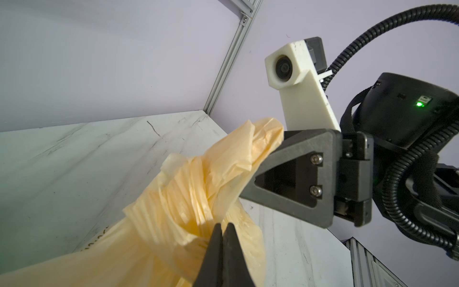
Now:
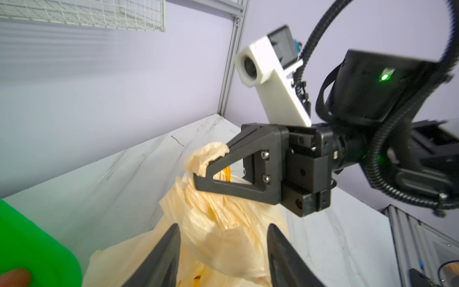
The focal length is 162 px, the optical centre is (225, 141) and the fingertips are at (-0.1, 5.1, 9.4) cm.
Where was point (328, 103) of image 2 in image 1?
[353, 121]
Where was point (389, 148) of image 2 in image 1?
[408, 178]
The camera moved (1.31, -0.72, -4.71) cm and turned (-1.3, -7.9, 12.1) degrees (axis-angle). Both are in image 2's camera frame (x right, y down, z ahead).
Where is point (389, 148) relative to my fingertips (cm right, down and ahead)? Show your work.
Same point in image 1: (408, 178)
Lens distortion: small
With the camera's turn undone = (408, 178) rotated by (1.3, 7.9, -12.1) degrees = (472, 132)
Shift in x = 472 - 389 = 83 px
Pixels from centre = 472 - 225 = 247 px
Depth = (focal length * move right - pixels from centre * move ahead) / shift = (162 * 1.31 - 247 * (-4.71)) / 83 = (212.22 - (-1163.37)) / 83 = 1375.59 / 83 = 16.6 cm
Right of the camera = (x - centre x) * depth / focal length = (389 - 225) * 16.6 / 162 = 16.8 cm
Down from the camera = (y - centre y) * depth / focal length = (148 - 141) * 16.6 / 162 = 0.7 cm
Offset = (right, down, depth) - fingertips = (16.8, 0.7, 16.6) - (-0.1, 5.1, 9.4) = (16.9, -4.4, 7.2) cm
Between the fingers? no
